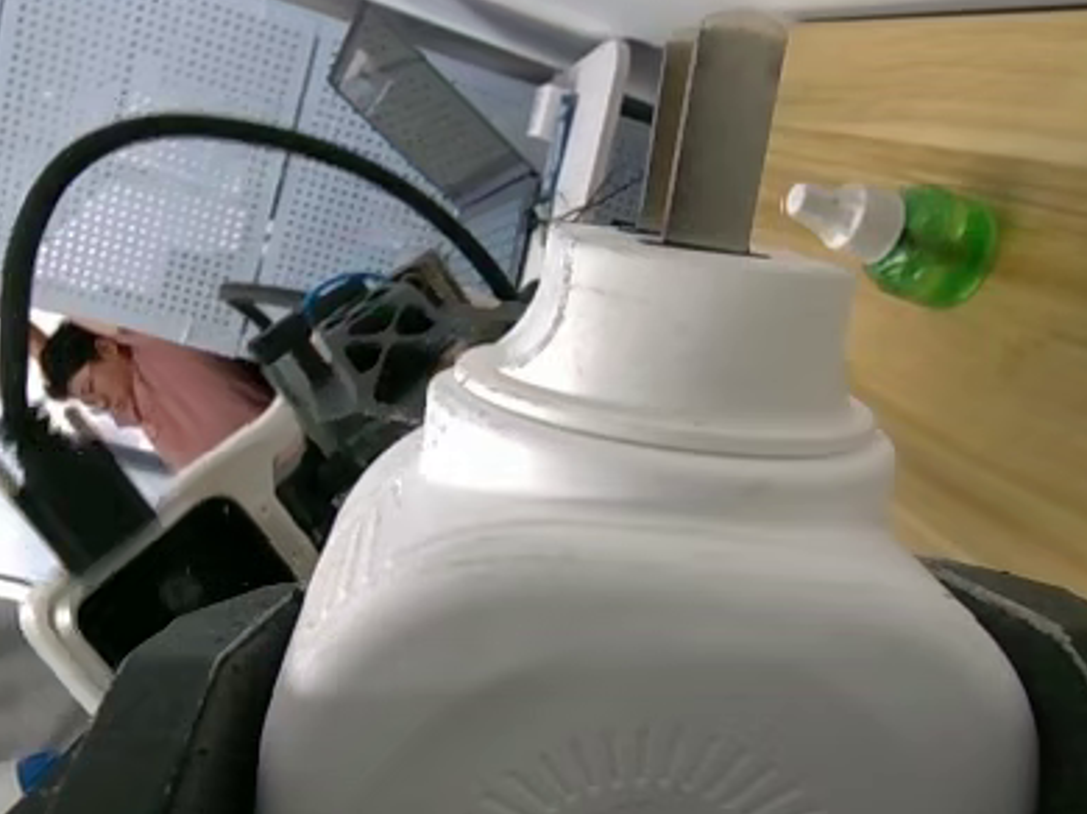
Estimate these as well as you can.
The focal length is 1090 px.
[request] How long is the spare bottle, as best you can tell?
[reply] 8.4 cm
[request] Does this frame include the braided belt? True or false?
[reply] false
